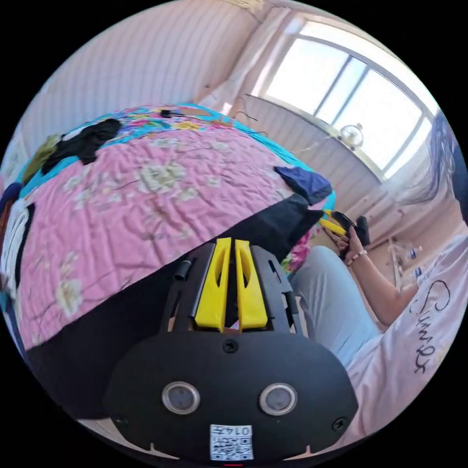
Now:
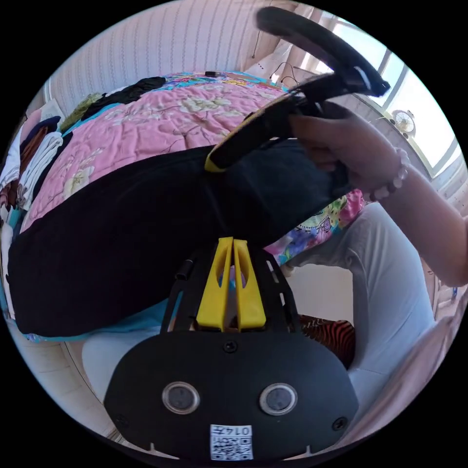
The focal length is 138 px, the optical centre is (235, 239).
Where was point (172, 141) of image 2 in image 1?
[144, 251]
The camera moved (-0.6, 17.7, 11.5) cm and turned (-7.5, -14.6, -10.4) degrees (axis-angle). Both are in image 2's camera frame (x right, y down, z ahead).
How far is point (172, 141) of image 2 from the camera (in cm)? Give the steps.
In image 1: (144, 251)
Lens distortion: too large to triangulate
Estimated depth ≈ 25.2 cm
